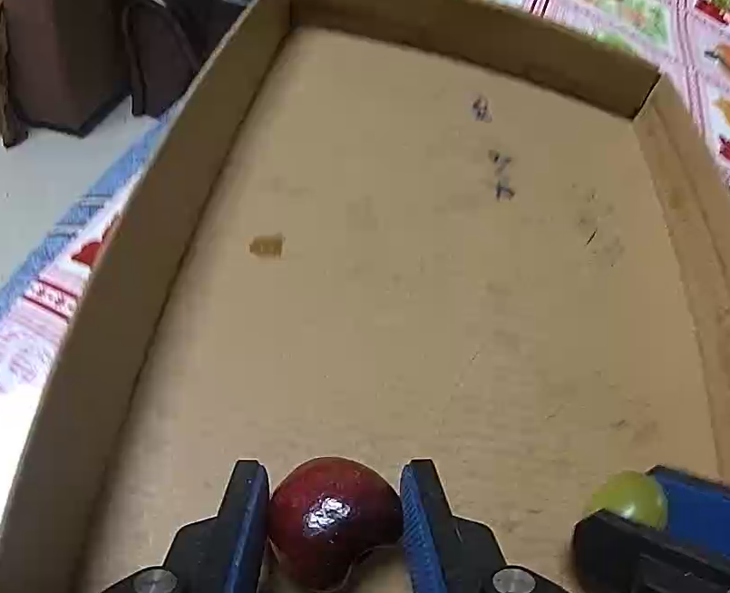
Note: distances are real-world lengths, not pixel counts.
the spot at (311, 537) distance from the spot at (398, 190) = 0.131 meters
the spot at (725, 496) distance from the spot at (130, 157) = 0.235 meters
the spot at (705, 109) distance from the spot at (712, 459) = 0.262 meters
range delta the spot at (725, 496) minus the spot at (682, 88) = -0.206 meters
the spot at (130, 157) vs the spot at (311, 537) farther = the spot at (130, 157)
